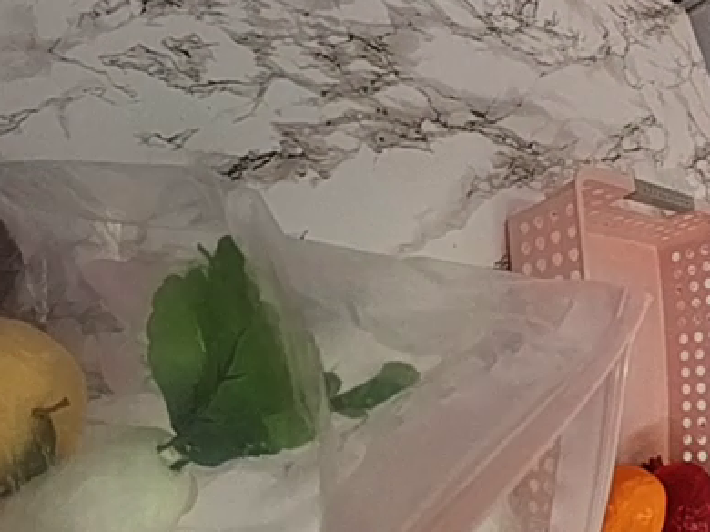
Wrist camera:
What's the camera depth reading for the spot at (674, 212), in meters? A rough figure will do. The depth is 0.44 meters.
What's the camera depth reading for the spot at (281, 37), in meters? A rough figure will do. The depth is 0.39 meters.
What's the camera depth reading for the spot at (368, 250), in meters? A rough figure will do. The depth is 0.39 meters.
What's the camera depth reading for the spot at (696, 505), in meters? A rough figure will do. The depth is 0.40 meters.
What's the camera depth reading for the spot at (66, 177), in meters? A rough figure will do. The depth is 0.31 meters.
What's the camera depth reading for the spot at (193, 164), in meters? A rough figure will do. The depth is 0.34 meters.
How far is the spot at (193, 164) located from the spot at (135, 22), in meters? A rough figure will do. About 0.10 meters, straight-line.
